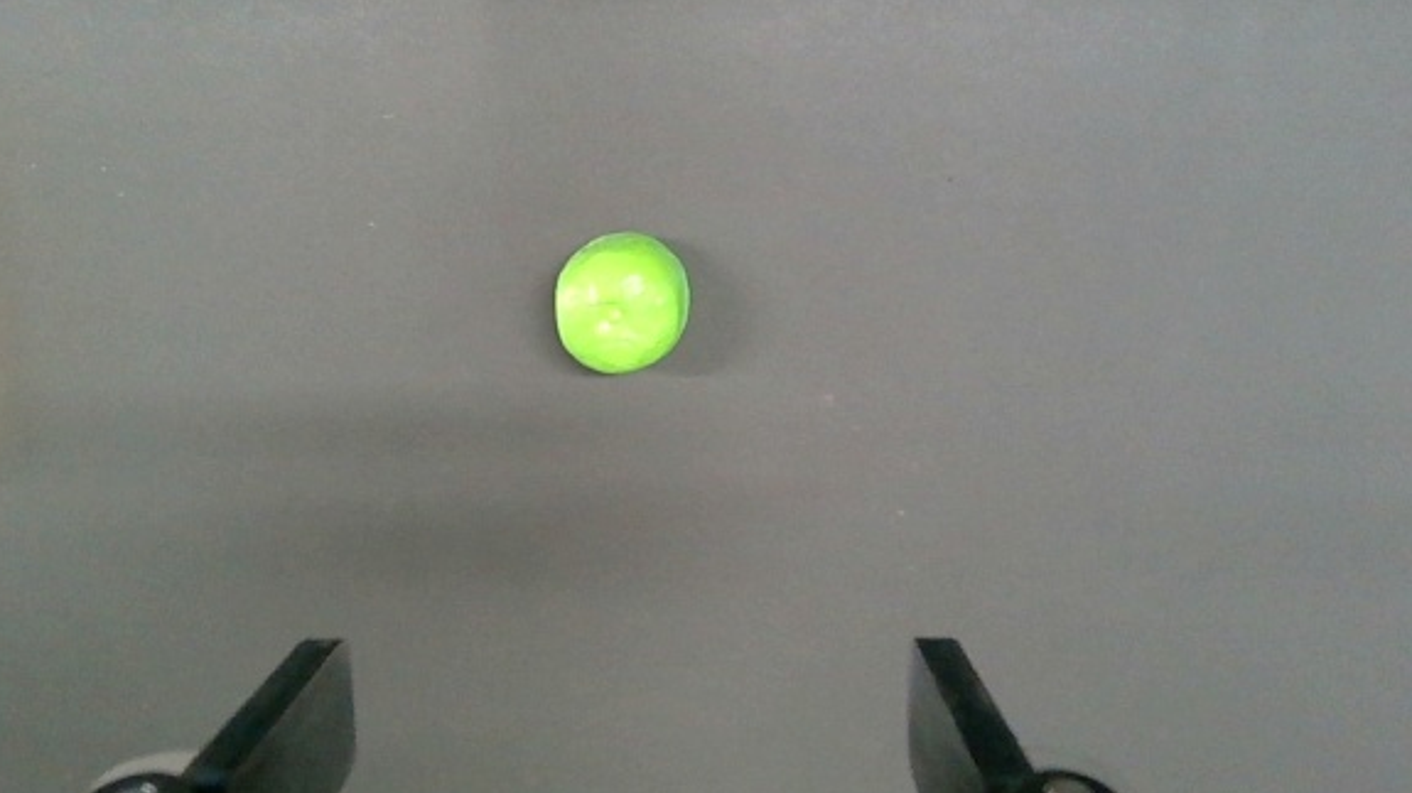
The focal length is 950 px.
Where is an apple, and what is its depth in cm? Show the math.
Position in the image: (624, 303)
Edge pixels: (612, 233), (632, 372)
Size in pixels = sqrt((632 - 612)**2 + (372 - 233)**2) = 140 px
Physical size ~ 7.5 cm
Distance = focal length * physical size / size in pixels = 950 * 7.5 / 140 = 50.9 cm
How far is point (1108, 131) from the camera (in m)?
0.538
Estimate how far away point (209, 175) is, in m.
0.562
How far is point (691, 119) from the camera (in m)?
0.545
